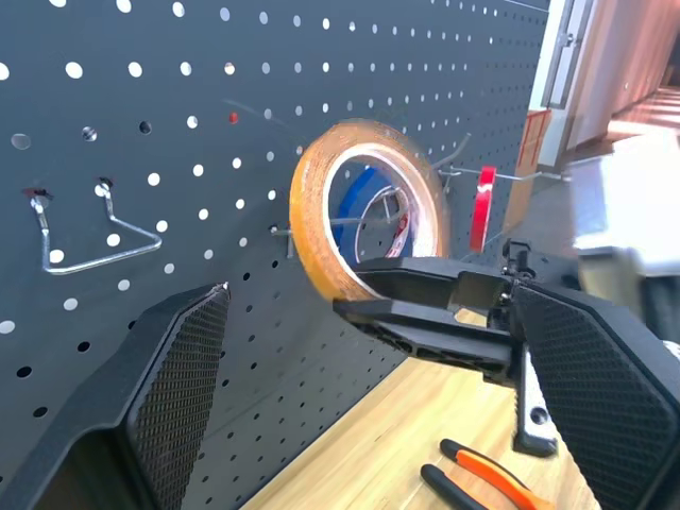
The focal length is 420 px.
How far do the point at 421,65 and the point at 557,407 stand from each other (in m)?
0.315

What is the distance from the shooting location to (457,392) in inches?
18.19

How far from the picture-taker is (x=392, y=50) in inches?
11.91

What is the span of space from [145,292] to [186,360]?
14.3cm

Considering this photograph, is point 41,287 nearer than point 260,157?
Yes

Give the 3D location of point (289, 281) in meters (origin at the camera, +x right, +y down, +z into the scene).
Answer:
(-0.035, 0.017, 0.293)

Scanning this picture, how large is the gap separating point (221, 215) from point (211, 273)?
0.033 meters

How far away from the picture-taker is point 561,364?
84mm

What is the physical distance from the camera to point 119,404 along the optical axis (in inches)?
2.33

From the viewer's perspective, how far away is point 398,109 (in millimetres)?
327

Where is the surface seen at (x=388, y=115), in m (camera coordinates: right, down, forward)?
(0.037, -0.108, 0.318)

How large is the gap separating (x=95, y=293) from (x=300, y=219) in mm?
98

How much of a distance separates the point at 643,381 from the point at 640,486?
1.6 cm

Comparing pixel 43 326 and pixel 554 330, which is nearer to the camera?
pixel 554 330

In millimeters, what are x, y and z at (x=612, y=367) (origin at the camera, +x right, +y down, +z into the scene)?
(45, 18, 69)

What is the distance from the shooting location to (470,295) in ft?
0.612

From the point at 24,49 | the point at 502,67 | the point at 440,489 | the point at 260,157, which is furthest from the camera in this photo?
the point at 502,67

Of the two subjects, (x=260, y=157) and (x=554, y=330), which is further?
(x=260, y=157)

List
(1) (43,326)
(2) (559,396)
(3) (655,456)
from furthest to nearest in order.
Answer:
(1) (43,326)
(2) (559,396)
(3) (655,456)

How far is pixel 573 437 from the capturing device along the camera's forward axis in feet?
0.259

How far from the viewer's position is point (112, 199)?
0.593 ft

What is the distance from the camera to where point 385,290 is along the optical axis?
19.8 cm

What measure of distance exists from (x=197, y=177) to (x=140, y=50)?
0.061 meters
